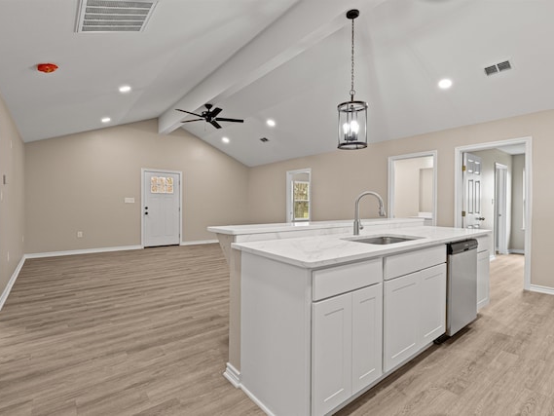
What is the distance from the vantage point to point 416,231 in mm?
2869

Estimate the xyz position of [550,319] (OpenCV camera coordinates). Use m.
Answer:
(2.68, 1.09, 2.90)

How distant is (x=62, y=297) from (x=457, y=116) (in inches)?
226

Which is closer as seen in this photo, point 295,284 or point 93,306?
point 295,284

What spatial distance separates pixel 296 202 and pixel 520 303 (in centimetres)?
595

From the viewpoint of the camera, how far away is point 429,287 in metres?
2.14

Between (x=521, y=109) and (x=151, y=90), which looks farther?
(x=151, y=90)

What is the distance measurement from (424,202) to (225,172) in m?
5.38

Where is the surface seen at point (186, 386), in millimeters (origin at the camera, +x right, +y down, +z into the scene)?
(-549, 1085, 1898)

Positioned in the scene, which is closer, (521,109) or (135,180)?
(521,109)

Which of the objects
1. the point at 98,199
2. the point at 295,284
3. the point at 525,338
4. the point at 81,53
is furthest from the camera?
the point at 98,199

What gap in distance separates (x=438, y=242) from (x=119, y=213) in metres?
7.09

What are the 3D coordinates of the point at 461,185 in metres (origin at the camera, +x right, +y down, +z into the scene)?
(2.88, -0.35, 4.70)

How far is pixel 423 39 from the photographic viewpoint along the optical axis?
3276 millimetres

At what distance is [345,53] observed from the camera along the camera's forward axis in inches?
146

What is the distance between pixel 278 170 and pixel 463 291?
634 cm

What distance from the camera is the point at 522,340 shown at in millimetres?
2436

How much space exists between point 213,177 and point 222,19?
19.4 ft

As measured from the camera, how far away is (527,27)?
2856 mm

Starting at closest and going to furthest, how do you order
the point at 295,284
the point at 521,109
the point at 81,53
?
the point at 295,284 < the point at 81,53 < the point at 521,109

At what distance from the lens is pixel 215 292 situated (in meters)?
3.83

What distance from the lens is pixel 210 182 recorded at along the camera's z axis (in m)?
8.72

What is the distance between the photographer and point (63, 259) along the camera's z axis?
20.2 feet
